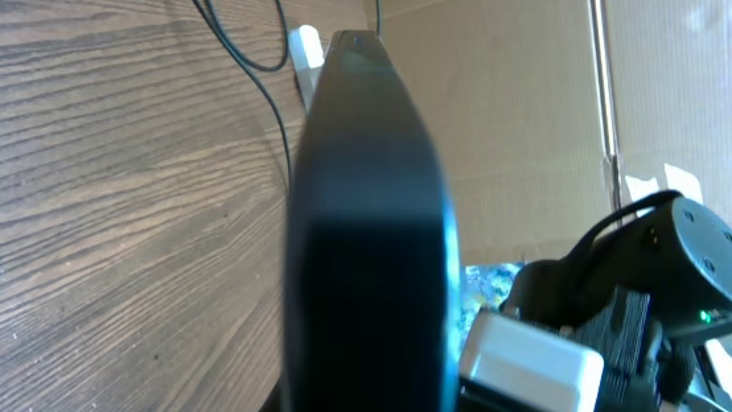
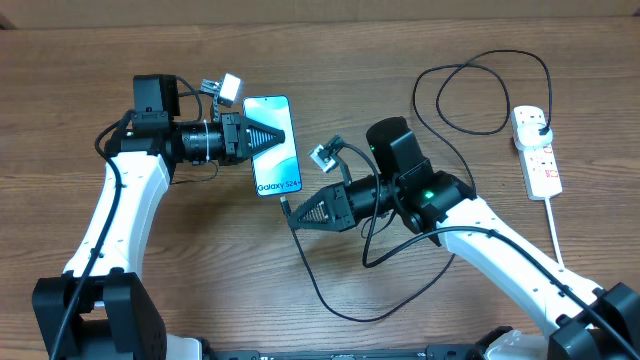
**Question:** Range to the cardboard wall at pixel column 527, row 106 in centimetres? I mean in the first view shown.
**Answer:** 89.9

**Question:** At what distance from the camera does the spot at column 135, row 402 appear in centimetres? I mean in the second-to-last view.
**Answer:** 29.6

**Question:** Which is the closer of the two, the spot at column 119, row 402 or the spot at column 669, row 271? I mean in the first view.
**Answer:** spot at column 669, row 271

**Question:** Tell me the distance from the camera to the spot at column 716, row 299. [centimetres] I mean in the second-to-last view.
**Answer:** 18.7

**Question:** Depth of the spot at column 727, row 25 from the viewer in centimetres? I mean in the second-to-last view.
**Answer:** 76.7

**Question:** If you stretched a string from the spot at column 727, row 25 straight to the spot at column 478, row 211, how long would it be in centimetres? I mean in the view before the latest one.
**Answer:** 55.7

